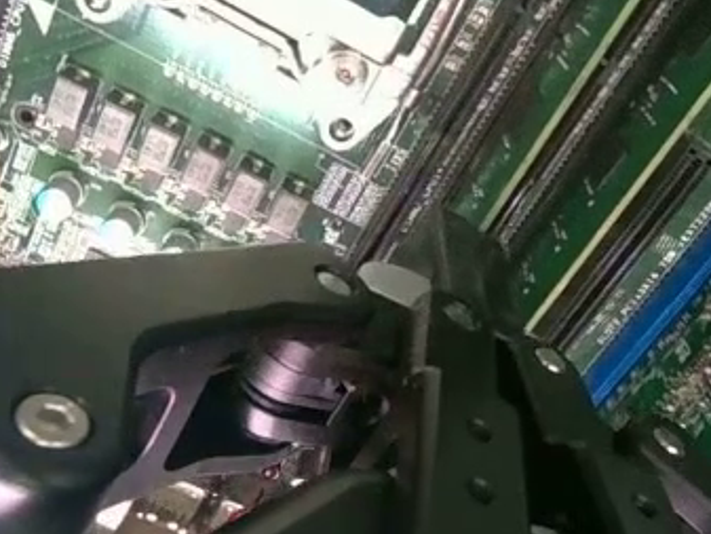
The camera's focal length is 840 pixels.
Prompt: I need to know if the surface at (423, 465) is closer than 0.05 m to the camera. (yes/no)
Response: no

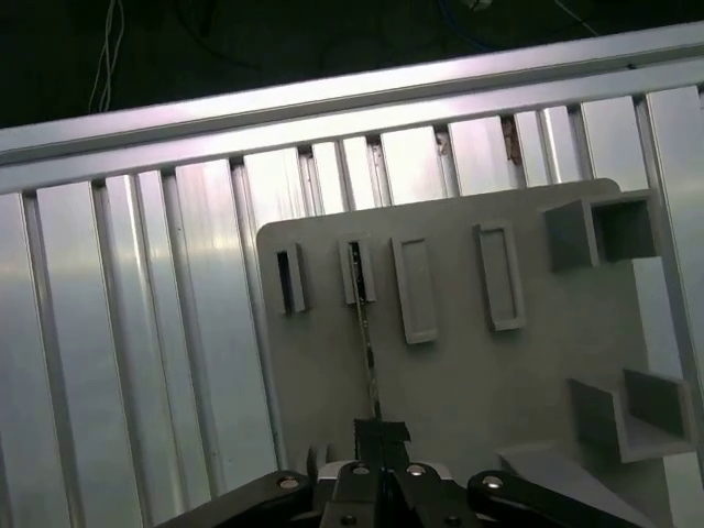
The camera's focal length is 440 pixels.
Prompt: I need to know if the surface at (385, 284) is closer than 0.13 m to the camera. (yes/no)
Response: no

